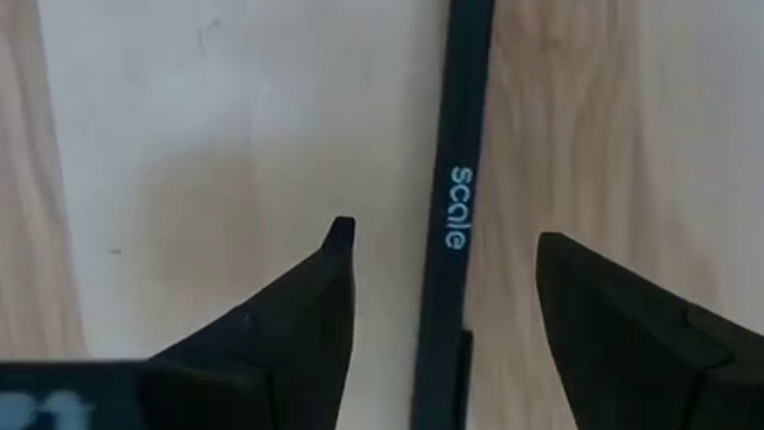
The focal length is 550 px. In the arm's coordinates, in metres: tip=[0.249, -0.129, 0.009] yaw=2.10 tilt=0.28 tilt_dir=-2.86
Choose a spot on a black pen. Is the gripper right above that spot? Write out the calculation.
Black pen: pixel (462, 114)
Spot straight below the gripper: (444, 248)
Gap right in the picture: about 0.005 m
Gap up in the picture: about 0.030 m
Picture right, in the arm's axes = (cos(yaw), sin(yaw)) = (cos(2.10), sin(2.10)) = (-0.505, 0.863)
Picture up, in the arm's axes = (-sin(yaw), cos(yaw)) = (-0.863, -0.505)
Move = gap right * picture right + gap up * picture up = 0.005 * (-0.505, 0.863) + 0.030 * (-0.863, -0.505) = (-0.028, -0.011) m
Goal = tip + move = (0.249, -0.129) + (-0.028, -0.011) = (0.221, -0.140) m
Distance to move = sqrt((-0.028)^2 + (-0.011)^2) = 0.030 m
Lined up (within 0.02 m)? 0.030 >= 0.02, so no
